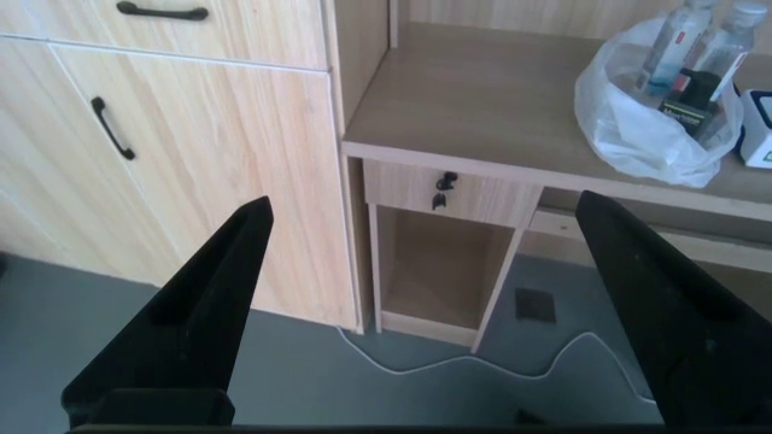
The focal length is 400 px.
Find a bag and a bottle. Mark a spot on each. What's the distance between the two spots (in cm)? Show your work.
Bag: at (639, 139), depth ~ 53.9 cm
Bottle: at (688, 22), depth ~ 57.7 cm
Gap in the image plane ~ 20.2 cm
Depth gap = 57.7 - 53.9 = 3.8 cm
Total distance = sqrt(gap in the image plane**2 + depth gap**2) = sqrt(20.2**2 + 3.8**2) = 20.6 cm
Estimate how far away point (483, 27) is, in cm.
88.2
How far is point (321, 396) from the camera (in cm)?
103.0
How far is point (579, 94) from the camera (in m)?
0.637
